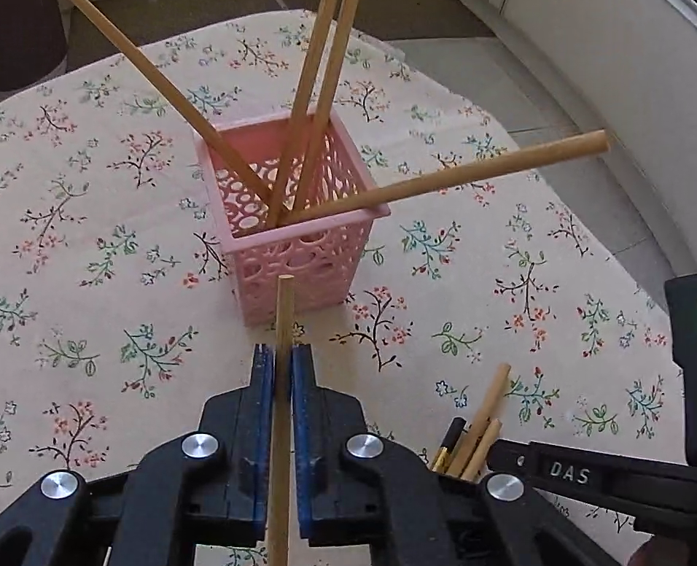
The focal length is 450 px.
Tell me how far into the scene the spot at (182, 192) sits, measured from the camera. In inches, please. No need to be exact. Just the number. 12
Estimate the distance between the camera and the spot at (142, 254). In inches, please. No need to be exact. Just the number. 11
What's the spatial distance between the spot at (182, 192) and the spot at (611, 305)? In inches, please. No need to be exact. Just the number. 14
Compare the depth of the spot at (611, 305) and the spot at (12, 88); which is closer to the camera? spot at (611, 305)
Depth to the spot at (119, 166), please. In inches, please. No need to be exact. Just the number. 12
How far is the spot at (39, 1) from me, looking through this camera? In inches, please. No need to be exact. Just the number. 23
